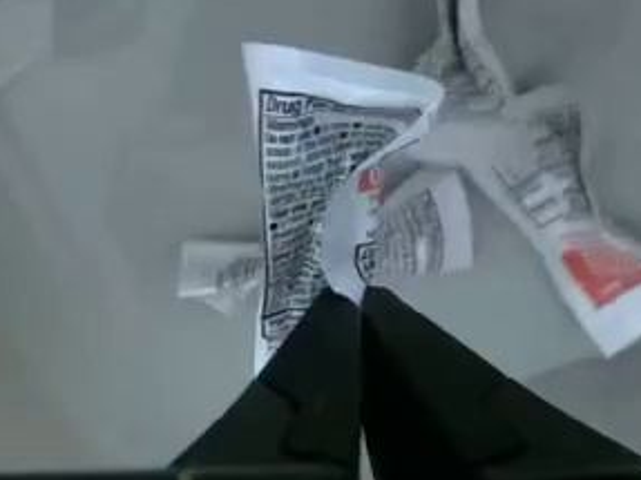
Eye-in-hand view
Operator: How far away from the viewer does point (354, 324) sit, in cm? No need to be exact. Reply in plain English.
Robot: Point (354, 324) sits 9 cm from the camera.
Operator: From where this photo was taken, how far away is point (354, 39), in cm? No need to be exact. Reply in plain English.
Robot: Point (354, 39) has a depth from the camera of 13 cm.
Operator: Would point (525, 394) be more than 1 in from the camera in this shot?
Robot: Yes
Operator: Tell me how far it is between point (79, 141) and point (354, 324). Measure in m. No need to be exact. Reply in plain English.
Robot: Straight-line distance, point (79, 141) to point (354, 324): 0.08 m.
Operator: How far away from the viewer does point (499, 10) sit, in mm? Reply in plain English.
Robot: Along the camera's viewing axis, point (499, 10) is 125 mm out.
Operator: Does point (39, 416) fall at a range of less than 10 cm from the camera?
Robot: No
